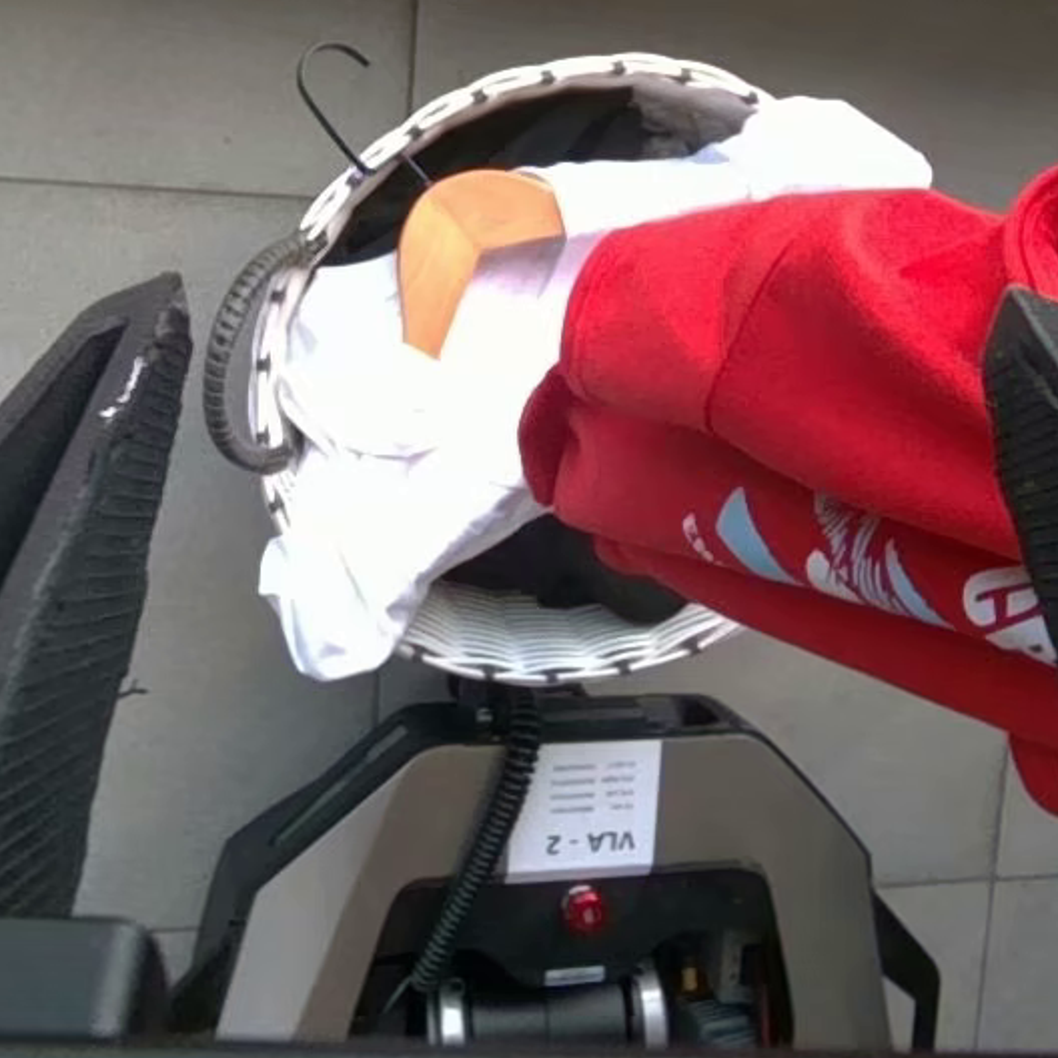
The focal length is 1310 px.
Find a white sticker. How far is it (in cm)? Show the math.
Location: (582, 812)
Edge pixels: (581, 742), (581, 880)
Span in pixels = 880 - 742 = 138 px
Physical span ~ 9.9 cm
Depth = focal length * physical span / span in pixels = 1310 * 9.9 / 138 = 94.0 cm
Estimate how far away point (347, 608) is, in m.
0.74
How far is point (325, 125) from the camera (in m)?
1.07
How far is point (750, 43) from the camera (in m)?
1.14
